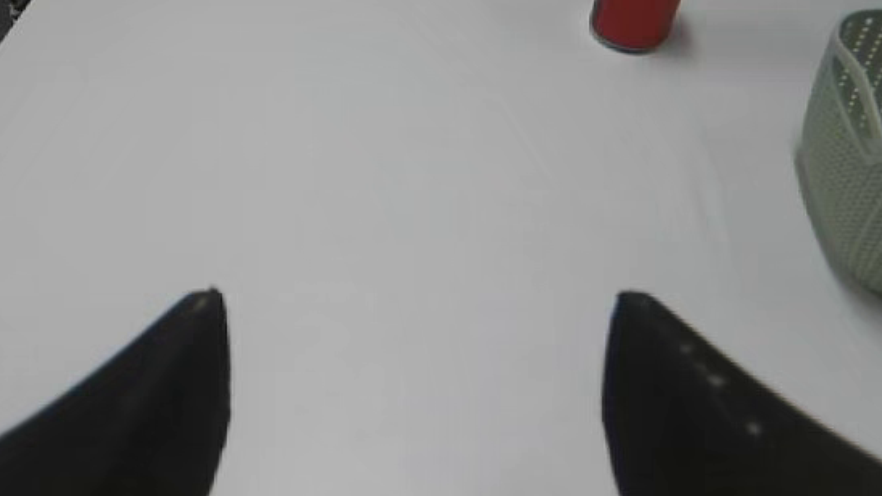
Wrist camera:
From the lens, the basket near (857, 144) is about 38.2 cm away.
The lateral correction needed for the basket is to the right.
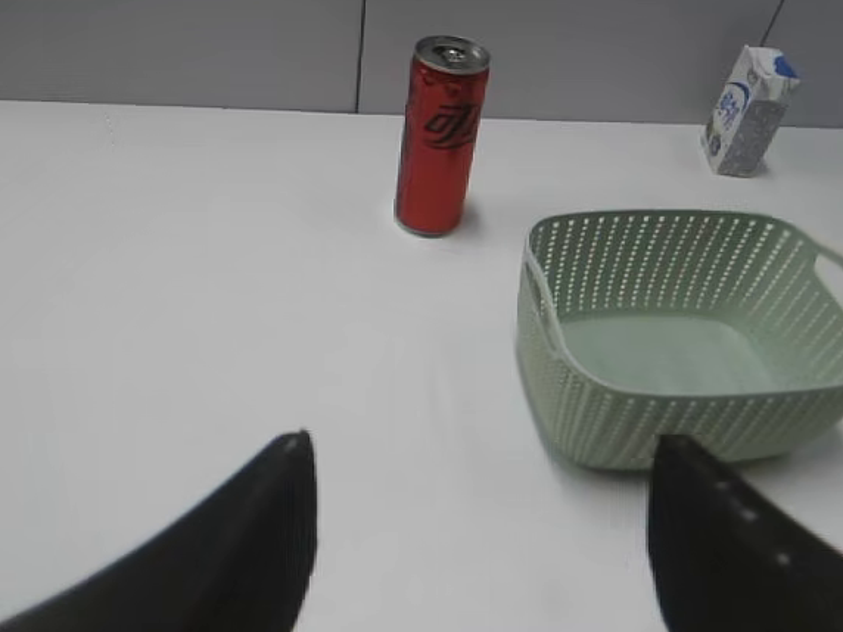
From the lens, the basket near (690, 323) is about 53.1 cm away.
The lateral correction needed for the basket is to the right.
